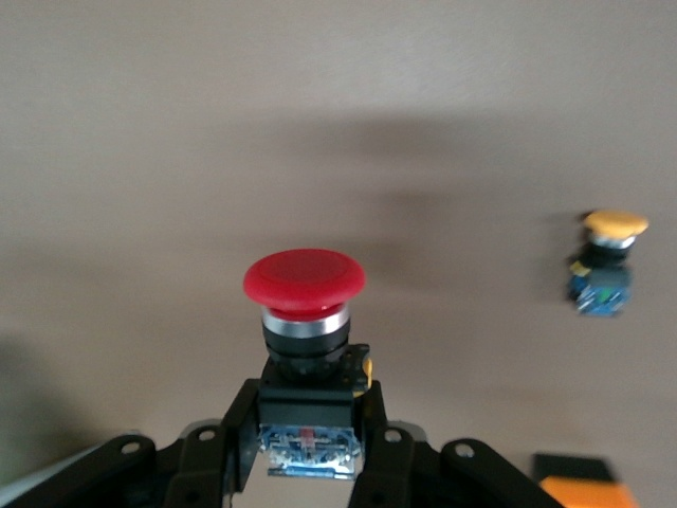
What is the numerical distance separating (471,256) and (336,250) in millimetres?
119

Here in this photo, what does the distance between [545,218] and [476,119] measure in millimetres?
101

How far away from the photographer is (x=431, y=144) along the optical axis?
0.330m

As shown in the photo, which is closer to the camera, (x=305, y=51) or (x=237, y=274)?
(x=305, y=51)

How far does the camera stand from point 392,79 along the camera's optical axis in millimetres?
317

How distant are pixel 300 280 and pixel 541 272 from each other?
29.3cm

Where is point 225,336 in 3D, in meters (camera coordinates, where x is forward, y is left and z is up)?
(0.423, 0.119, -0.083)

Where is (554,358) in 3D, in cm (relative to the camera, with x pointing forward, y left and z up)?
(38.3, -20.1, -9.7)

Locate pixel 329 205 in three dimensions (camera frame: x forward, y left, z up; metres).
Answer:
(0.359, 0.010, 0.044)

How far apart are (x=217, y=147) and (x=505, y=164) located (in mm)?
241

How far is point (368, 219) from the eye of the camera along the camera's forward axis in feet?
1.177

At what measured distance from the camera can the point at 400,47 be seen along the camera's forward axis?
1.010 ft

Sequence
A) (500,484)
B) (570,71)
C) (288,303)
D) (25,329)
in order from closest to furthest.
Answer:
(500,484)
(288,303)
(570,71)
(25,329)

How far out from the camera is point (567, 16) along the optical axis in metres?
0.287

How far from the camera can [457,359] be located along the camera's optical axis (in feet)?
1.303

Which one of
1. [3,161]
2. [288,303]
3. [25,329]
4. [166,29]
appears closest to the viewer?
[288,303]

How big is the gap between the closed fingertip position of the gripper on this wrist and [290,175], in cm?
23.2

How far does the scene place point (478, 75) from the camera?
308 millimetres

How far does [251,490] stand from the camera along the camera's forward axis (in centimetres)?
50.0

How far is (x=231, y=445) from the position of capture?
12.0 cm

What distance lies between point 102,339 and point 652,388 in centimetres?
56.0

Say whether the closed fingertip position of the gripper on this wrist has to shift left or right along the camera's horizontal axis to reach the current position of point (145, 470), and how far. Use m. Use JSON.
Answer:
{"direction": "left", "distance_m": 0.040}

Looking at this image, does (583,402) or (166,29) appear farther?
(583,402)

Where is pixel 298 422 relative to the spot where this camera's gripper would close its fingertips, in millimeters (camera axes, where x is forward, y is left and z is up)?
(-25, 4, 3)

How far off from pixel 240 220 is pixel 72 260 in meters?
0.191

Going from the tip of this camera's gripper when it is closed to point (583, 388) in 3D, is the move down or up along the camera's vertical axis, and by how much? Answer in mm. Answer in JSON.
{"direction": "down", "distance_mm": 69}

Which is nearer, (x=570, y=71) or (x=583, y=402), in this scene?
(x=570, y=71)
